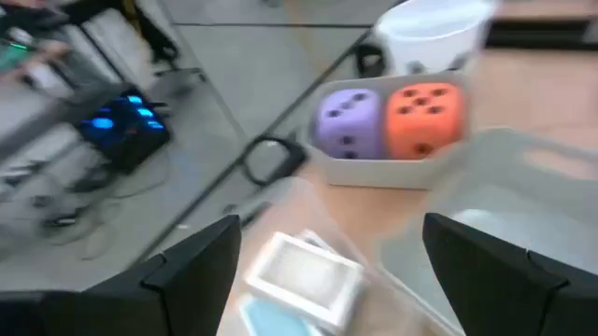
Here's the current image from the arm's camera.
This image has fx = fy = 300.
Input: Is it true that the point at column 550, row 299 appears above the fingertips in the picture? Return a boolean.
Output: false
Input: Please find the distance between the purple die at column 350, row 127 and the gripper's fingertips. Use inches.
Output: about 10.6 in
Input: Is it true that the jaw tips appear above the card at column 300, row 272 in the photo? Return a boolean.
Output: true
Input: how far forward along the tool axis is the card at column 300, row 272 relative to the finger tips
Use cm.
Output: about 13.6 cm
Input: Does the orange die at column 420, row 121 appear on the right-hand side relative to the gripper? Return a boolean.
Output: true
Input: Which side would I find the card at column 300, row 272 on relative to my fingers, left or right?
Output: left
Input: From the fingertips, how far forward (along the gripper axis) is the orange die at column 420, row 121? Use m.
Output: about 0.235 m
